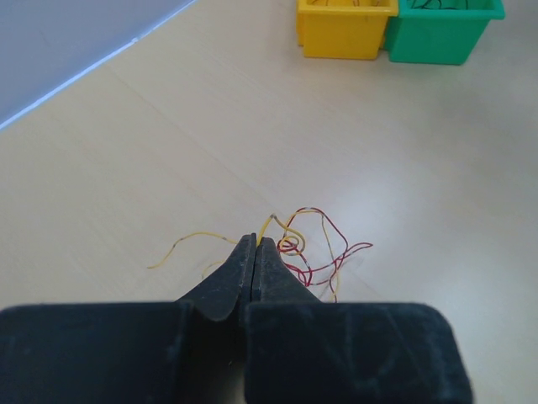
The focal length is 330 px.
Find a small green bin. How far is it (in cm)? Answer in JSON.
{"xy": [432, 31], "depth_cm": 40.7}
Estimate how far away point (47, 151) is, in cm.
41.2
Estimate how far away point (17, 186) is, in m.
0.392
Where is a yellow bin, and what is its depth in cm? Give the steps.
Position in the image: (334, 29)
Opposite edges: (297, 29), (384, 29)
Size in pixels = 384 - 297 = 87 px
True size ≈ 11.4 cm
Depth = focal length · true size / size in pixels = 330 · 11.4 / 87 = 43.2 cm
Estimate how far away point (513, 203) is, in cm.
36.2
